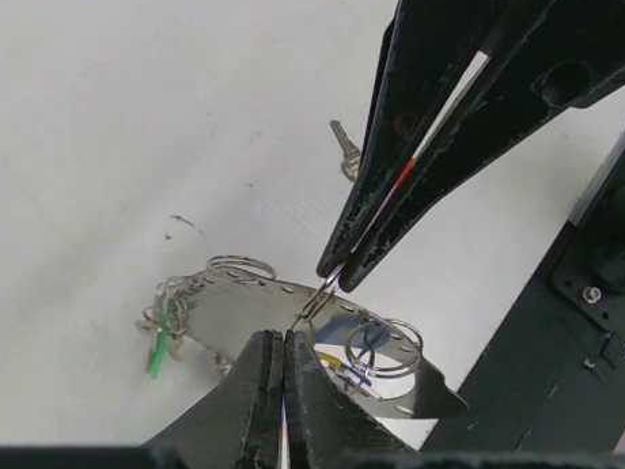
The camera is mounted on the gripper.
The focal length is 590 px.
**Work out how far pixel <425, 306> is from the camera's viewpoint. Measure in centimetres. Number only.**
43.1

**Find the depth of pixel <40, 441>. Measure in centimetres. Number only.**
33.5

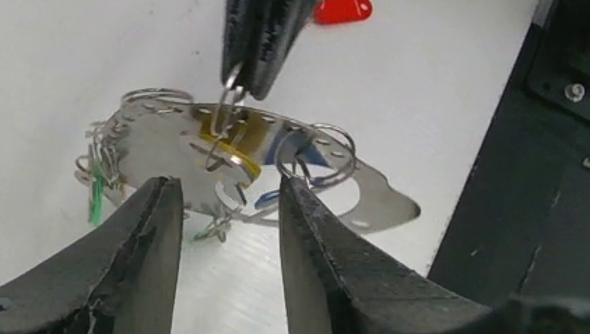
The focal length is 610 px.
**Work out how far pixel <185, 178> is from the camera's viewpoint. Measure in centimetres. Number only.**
18.6

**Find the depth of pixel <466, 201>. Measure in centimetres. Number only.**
42.9

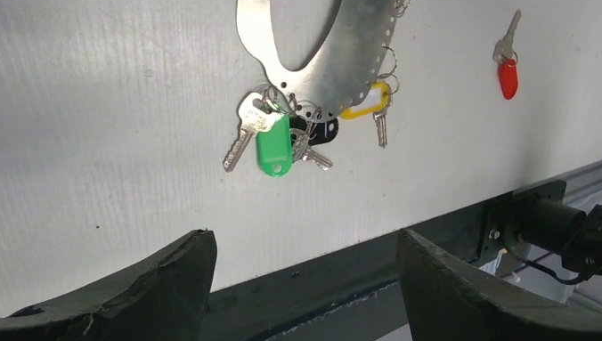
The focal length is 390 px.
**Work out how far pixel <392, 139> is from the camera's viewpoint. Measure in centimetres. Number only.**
32.9

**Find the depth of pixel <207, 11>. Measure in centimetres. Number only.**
22.0

